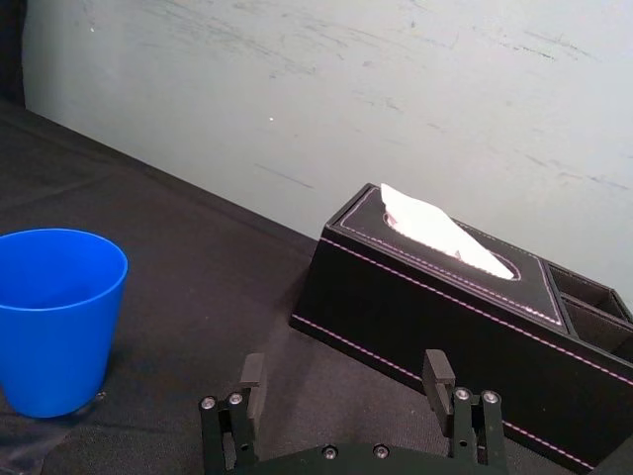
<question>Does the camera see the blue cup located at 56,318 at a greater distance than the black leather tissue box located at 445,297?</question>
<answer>No</answer>
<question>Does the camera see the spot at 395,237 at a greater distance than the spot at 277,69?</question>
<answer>No</answer>
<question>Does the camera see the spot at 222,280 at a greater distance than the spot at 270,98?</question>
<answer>No</answer>
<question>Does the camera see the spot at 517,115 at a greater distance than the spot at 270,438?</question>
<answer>Yes</answer>
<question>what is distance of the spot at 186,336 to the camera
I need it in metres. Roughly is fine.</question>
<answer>Around 0.27 m</answer>
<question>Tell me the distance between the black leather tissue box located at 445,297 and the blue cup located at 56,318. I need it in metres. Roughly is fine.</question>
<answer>Around 0.22 m</answer>
